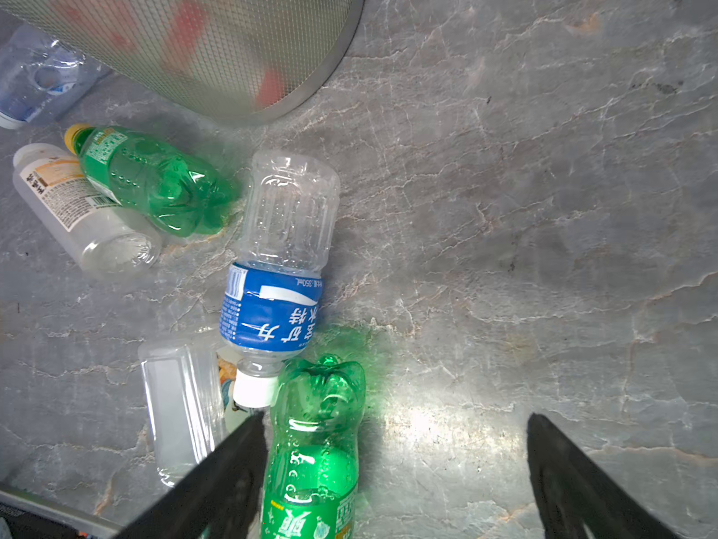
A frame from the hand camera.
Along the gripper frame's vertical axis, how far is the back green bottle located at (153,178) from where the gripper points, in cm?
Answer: Up by 3.7 centimetres
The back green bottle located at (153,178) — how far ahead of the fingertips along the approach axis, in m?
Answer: 0.164 metres
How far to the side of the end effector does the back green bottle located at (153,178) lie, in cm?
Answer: Left by 17.6 centimetres
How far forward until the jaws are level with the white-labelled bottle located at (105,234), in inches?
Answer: 6.6 inches
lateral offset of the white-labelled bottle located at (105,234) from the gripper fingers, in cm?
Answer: Left by 23.1 centimetres
